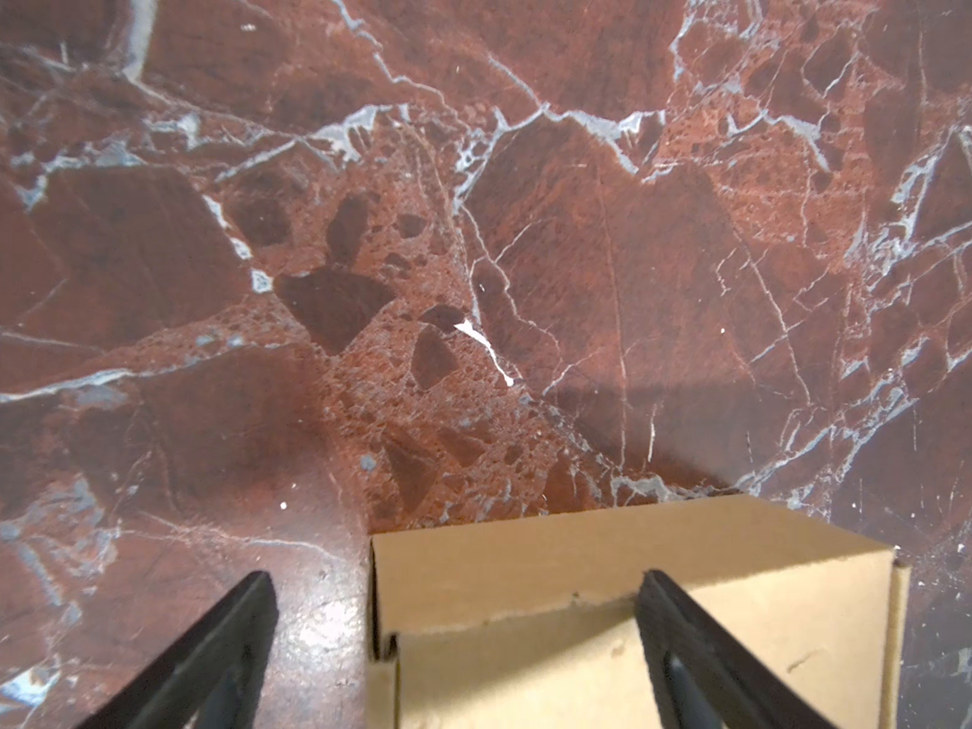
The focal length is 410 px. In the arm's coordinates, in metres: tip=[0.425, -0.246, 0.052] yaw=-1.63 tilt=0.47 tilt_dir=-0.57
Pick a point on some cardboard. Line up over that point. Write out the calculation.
Cardboard: at (602, 600)
Where the gripper would land: (454, 599)
Offset right in the image ≈ 0.035 m
Offset up in the image ≈ -0.002 m
Image right, in the arm's axes = (cos(yaw), sin(yaw)) = (cos(-1.63), sin(-1.63)) = (-0.059, -0.998)
Image up, in the arm's axes = (-sin(yaw), cos(yaw)) = (0.998, -0.059)
Move = offset right × image right + offset up × image up = 0.035 × (-0.059, -0.998) + (-0.002) × (0.998, -0.059) = (-0.004, -0.035) m
Target = tip + move = (0.425, -0.246) + (-0.004, -0.035) = (0.421, -0.281) m
Distance to move = √((-0.004)² + (-0.035)²) = 0.035 m
Lined up before moving (within 0.02 m)? 0.035 ≥ 0.02, so no
